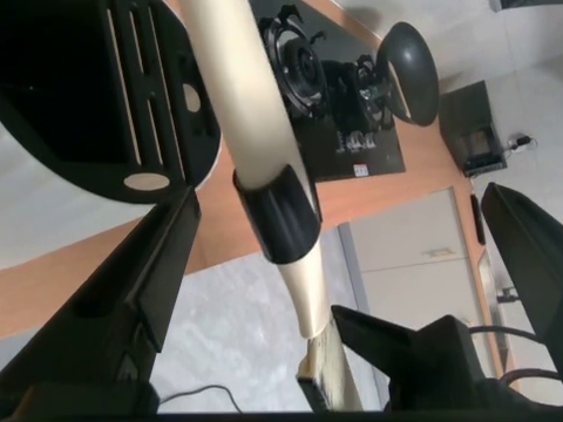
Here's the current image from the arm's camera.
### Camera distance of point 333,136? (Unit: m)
~0.76 m

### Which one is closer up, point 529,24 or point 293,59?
point 293,59

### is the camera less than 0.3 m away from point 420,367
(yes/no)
yes

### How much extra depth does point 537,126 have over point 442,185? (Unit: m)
~0.22 m

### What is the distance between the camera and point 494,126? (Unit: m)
~1.55 m

